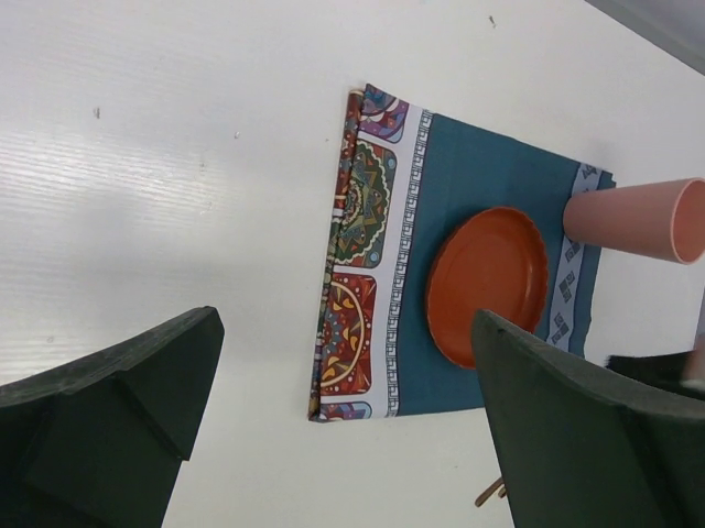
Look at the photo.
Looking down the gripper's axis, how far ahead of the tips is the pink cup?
22.4 cm
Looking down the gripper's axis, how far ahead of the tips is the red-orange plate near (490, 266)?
21.7 cm
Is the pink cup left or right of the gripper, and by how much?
29.5 cm to the right
